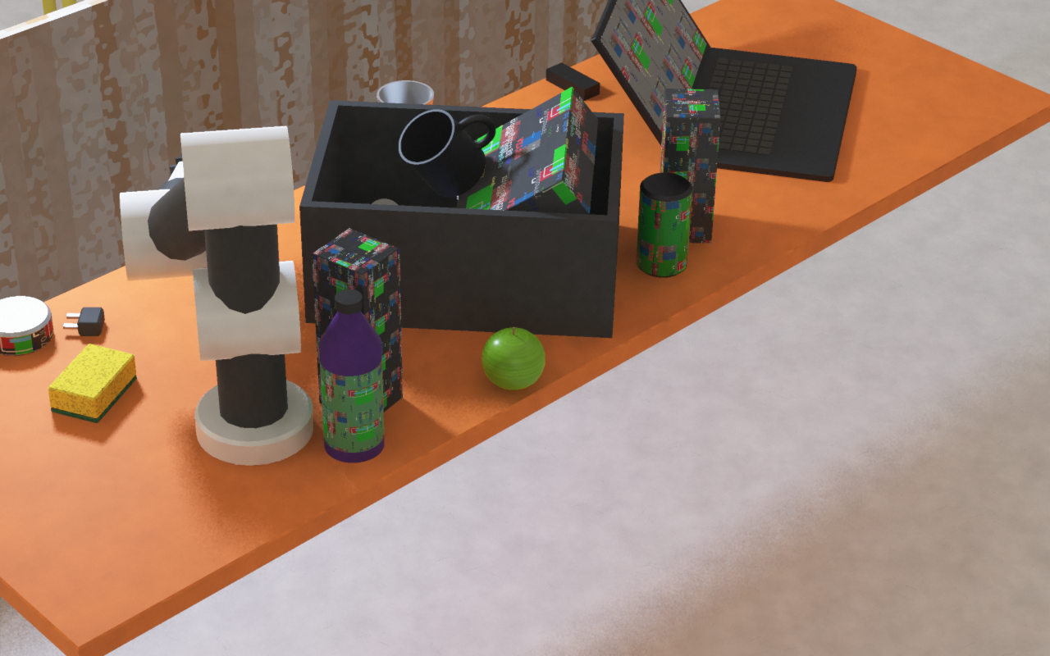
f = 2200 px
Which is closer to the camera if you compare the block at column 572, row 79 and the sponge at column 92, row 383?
sponge
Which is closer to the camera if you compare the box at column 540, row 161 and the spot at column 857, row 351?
box at column 540, row 161
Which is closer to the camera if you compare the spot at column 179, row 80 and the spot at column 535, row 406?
spot at column 535, row 406
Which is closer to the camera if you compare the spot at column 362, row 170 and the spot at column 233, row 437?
spot at column 233, row 437
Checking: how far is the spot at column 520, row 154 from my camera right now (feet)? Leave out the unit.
8.9
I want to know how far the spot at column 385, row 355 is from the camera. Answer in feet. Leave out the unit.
8.3
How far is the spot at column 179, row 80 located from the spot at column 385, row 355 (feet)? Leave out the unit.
2.8
